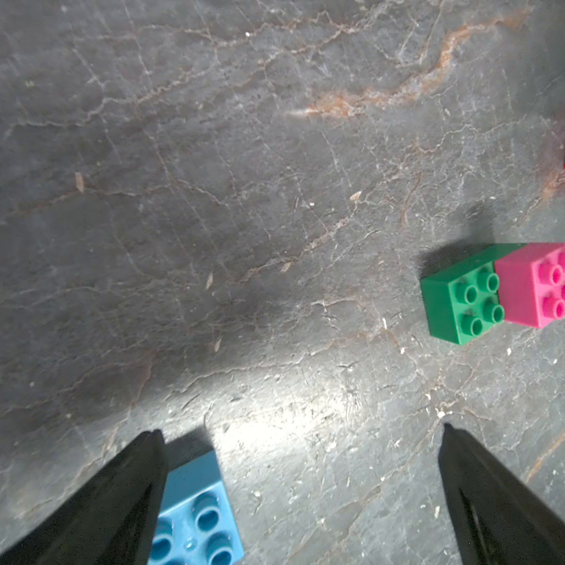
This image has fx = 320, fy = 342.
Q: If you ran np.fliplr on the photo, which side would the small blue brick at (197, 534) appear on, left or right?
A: right
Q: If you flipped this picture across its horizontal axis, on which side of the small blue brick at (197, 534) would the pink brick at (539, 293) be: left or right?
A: right
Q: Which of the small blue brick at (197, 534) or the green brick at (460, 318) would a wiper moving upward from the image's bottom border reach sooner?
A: the small blue brick
